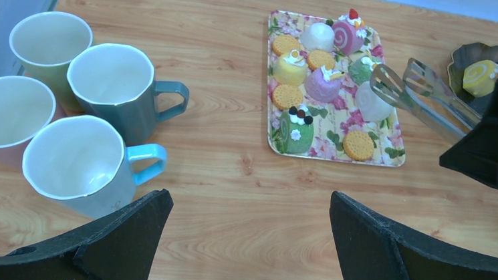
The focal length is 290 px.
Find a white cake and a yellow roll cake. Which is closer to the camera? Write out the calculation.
White cake: pixel (370, 104), depth ≈ 44.2 cm
Yellow roll cake: pixel (482, 68), depth ≈ 50.7 cm
Depths: 44.2 < 50.7
Closer to the camera: white cake
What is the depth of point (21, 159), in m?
0.282
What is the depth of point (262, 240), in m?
0.362
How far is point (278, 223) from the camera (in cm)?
37.4
